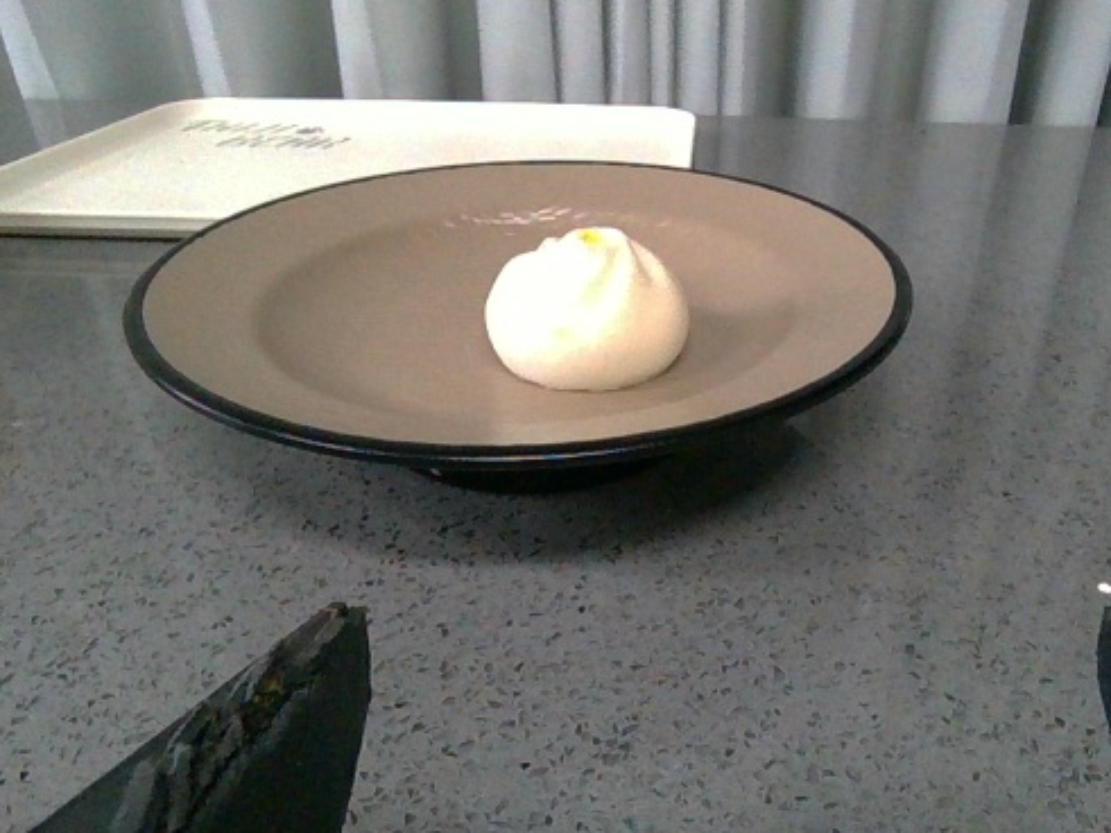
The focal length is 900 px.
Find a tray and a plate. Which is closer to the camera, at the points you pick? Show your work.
Tray: at (141, 179), depth ≈ 51.1 cm
Plate: at (320, 320), depth ≈ 28.0 cm
Compare the depths: 28.0 < 51.1
Answer: plate
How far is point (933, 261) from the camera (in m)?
0.42
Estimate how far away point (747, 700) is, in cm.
18.6
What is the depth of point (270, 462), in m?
0.26
